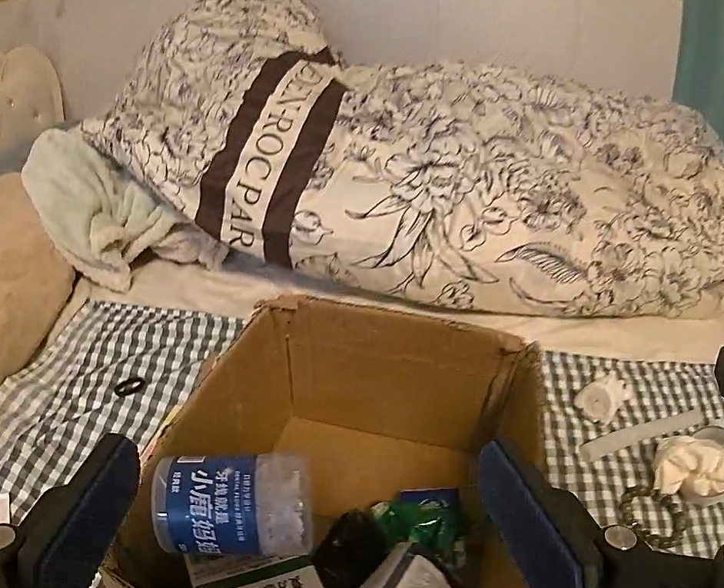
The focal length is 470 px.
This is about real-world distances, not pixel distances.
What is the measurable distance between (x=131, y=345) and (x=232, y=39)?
0.558 m

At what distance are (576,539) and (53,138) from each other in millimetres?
853

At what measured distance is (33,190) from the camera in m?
0.605

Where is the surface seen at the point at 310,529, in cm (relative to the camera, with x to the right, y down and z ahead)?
(-2.7, 13.2, 24.2)

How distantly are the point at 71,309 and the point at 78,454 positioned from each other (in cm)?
27.4

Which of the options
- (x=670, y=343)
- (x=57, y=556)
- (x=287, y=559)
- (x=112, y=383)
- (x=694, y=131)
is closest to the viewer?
(x=57, y=556)

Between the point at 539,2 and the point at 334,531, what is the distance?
1.276m

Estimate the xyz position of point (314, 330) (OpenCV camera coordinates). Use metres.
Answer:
(-0.040, 0.032, 0.405)

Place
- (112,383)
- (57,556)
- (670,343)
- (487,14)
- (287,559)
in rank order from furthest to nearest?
1. (487,14)
2. (670,343)
3. (112,383)
4. (287,559)
5. (57,556)

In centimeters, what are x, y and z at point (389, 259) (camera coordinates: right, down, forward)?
(3.4, -4.3, 58.6)

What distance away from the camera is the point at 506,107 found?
72.4 cm

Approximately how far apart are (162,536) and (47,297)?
490 mm

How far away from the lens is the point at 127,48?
4.069 feet

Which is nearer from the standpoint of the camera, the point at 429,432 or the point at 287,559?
the point at 287,559

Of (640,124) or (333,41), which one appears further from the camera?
(333,41)

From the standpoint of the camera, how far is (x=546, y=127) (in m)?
0.743

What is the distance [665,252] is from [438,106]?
16.25 inches

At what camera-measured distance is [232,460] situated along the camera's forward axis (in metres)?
0.248

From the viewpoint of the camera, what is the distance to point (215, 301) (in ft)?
2.137

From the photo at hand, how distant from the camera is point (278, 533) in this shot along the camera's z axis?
23.1 cm

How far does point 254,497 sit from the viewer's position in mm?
231

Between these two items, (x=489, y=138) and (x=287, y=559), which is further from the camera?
(x=489, y=138)

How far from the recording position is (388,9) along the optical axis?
110.4 centimetres
